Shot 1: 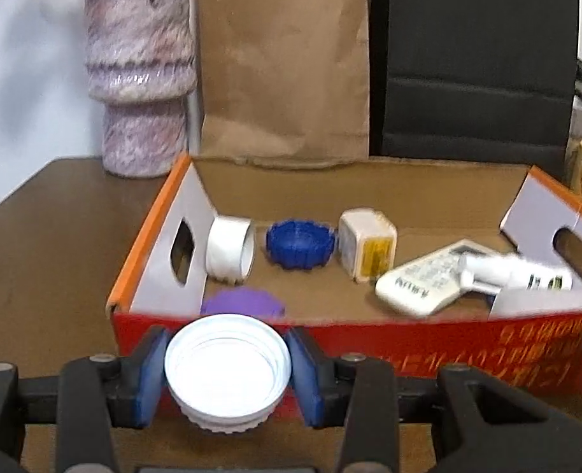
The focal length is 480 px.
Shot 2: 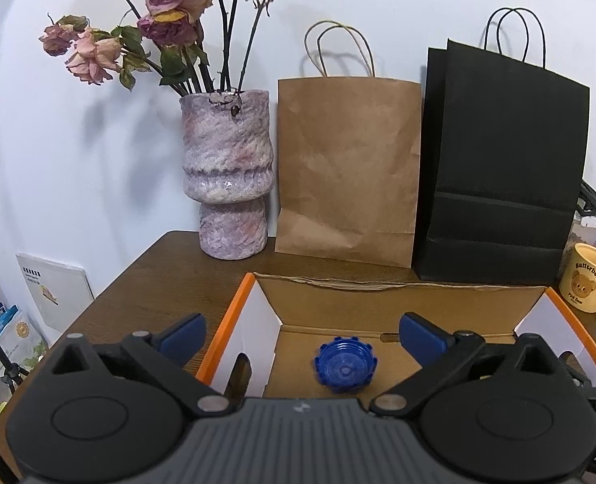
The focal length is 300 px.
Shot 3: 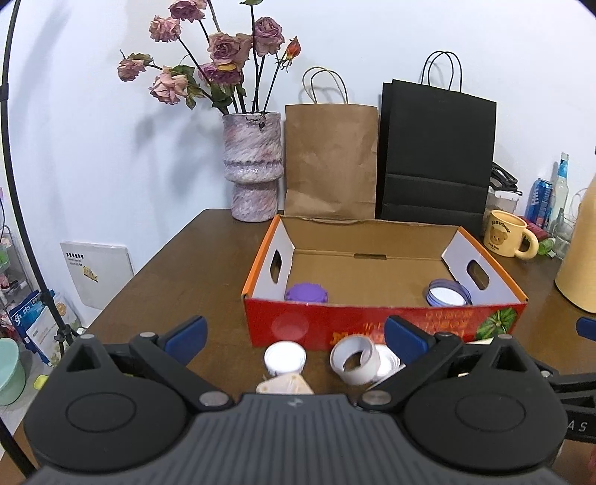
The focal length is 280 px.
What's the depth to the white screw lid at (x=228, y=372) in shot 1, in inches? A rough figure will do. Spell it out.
Five inches
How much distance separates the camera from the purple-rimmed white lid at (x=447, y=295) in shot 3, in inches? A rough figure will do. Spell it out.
Fourteen inches
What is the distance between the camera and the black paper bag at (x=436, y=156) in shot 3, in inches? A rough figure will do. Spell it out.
Twenty inches
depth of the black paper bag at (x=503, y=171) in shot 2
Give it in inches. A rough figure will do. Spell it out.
Thirteen inches
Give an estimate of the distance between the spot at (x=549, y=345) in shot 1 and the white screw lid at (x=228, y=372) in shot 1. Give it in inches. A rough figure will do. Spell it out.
Seven inches
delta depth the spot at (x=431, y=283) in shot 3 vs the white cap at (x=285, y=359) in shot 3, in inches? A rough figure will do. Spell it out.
Five inches
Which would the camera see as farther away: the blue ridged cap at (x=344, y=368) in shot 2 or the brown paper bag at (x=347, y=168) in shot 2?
The brown paper bag
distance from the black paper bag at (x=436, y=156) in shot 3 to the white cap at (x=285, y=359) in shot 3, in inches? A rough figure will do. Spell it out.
Nineteen inches
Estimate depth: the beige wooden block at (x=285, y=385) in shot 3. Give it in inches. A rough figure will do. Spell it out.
Eight inches
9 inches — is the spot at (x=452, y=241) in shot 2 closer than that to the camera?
No
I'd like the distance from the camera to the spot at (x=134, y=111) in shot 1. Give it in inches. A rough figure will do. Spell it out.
Twenty inches
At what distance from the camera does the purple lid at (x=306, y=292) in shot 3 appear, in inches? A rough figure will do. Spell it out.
Fourteen inches
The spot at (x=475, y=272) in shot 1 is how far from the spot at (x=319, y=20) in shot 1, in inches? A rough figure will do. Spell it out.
Fourteen inches
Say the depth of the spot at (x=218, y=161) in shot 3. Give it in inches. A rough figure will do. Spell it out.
Twenty-six inches
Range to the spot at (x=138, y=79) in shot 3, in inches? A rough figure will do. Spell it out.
Twenty-three inches
